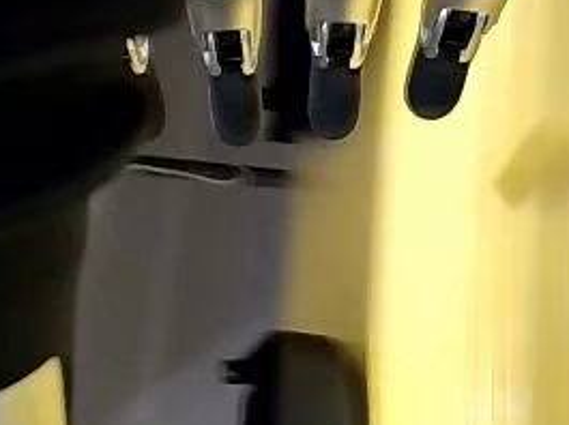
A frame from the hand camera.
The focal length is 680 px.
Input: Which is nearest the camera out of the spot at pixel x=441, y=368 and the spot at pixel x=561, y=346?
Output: The spot at pixel x=561, y=346
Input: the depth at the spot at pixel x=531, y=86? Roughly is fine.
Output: 20cm
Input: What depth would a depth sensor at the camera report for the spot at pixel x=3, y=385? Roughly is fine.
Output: 7cm
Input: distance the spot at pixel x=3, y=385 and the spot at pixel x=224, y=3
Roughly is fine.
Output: 11cm
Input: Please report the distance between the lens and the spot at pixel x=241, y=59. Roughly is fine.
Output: 17cm
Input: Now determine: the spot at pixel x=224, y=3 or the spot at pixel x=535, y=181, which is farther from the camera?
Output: The spot at pixel x=535, y=181
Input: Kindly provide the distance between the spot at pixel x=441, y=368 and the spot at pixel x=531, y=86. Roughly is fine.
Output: 11cm
